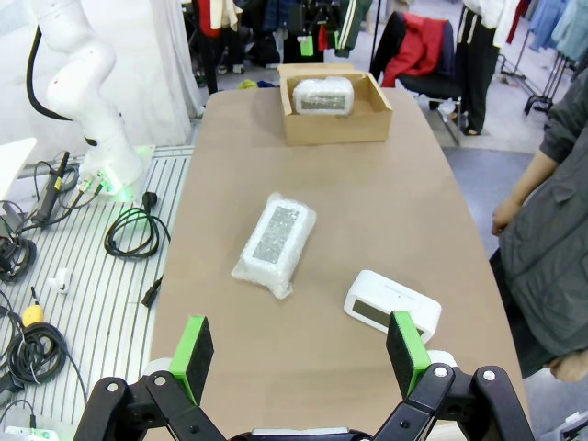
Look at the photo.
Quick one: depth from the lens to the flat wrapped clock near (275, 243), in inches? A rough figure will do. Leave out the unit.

21

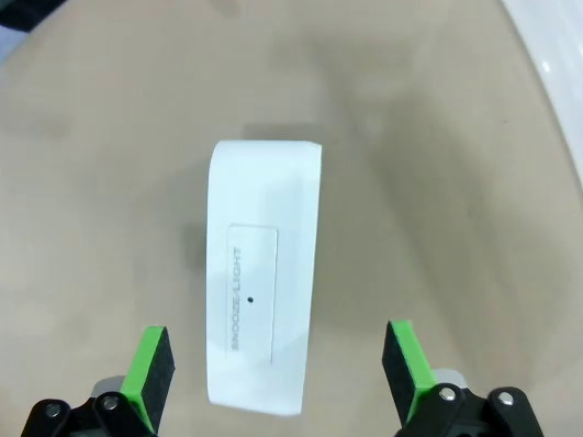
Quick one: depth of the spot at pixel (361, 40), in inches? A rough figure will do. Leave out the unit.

9

